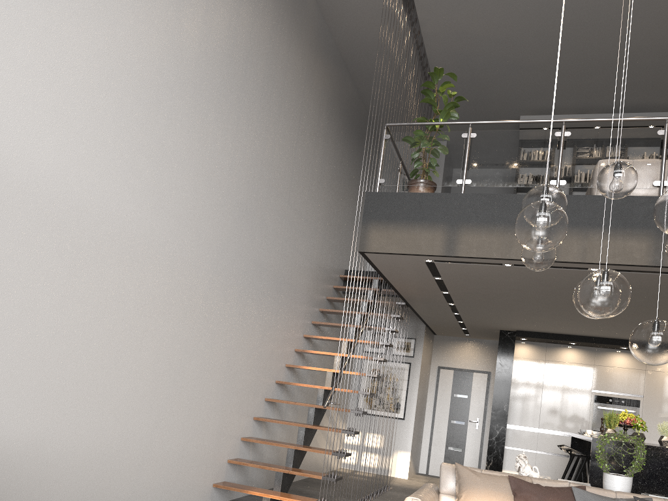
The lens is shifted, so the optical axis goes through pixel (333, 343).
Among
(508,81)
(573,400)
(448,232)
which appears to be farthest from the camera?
(573,400)

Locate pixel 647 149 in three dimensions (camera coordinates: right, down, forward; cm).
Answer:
(271, -168, 494)

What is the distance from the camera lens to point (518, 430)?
9353 mm

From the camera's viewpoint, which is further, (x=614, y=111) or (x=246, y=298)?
(x=614, y=111)

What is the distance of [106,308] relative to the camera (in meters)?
3.97

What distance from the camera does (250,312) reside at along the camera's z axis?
6.07 meters

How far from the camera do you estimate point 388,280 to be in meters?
6.67

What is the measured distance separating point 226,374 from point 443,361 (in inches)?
240

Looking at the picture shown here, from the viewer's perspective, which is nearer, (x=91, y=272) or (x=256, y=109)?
(x=91, y=272)

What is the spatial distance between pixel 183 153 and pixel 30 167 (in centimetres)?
158

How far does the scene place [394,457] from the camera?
976 cm

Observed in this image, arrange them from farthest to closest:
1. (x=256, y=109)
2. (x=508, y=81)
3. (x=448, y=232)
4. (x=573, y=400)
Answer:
(x=573, y=400), (x=508, y=81), (x=256, y=109), (x=448, y=232)

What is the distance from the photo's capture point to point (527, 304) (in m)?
7.02

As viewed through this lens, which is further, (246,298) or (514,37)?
(514,37)

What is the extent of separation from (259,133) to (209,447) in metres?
3.22

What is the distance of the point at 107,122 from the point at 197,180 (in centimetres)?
113

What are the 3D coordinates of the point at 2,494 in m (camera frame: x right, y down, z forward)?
(-1.91, 0.87, 3.29)

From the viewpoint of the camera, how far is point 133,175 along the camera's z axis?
4.10m

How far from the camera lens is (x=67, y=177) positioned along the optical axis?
11.6 ft

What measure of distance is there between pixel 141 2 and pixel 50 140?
1382 mm

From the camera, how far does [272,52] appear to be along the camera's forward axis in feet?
19.6

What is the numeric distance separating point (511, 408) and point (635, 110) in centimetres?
485

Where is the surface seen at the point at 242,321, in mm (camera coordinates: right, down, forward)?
(-947, -224, 5941)
